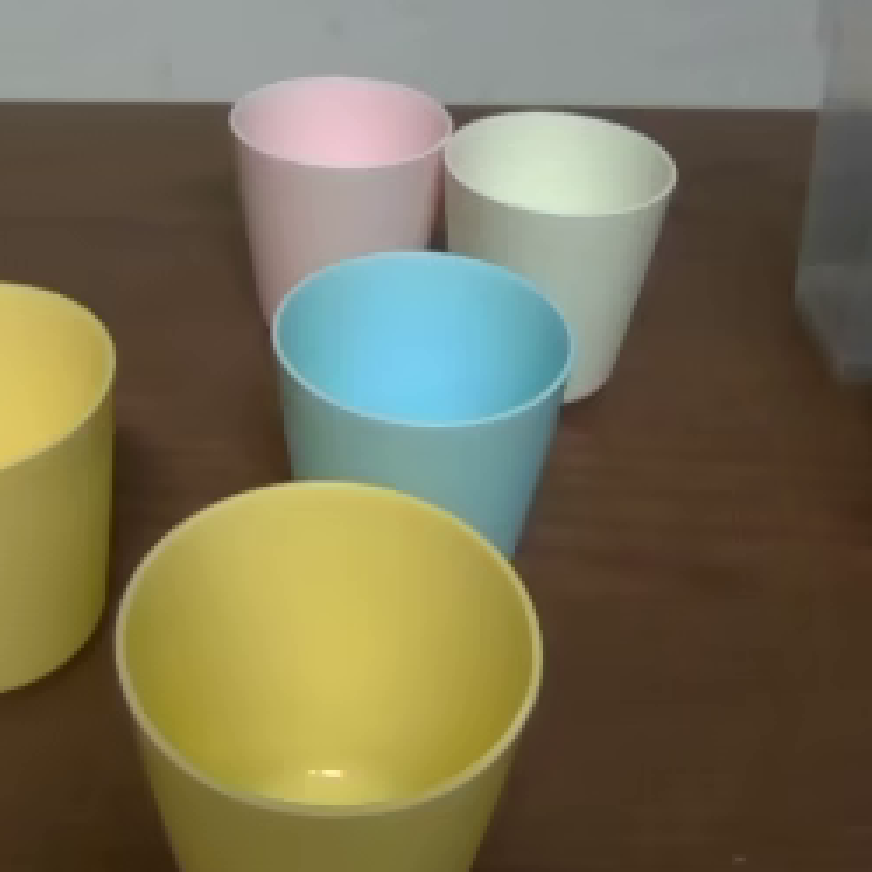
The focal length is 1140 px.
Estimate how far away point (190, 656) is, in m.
0.23
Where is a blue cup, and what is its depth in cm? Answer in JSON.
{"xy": [421, 344], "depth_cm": 32.2}
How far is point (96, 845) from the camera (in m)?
0.26
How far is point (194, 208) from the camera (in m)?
0.51
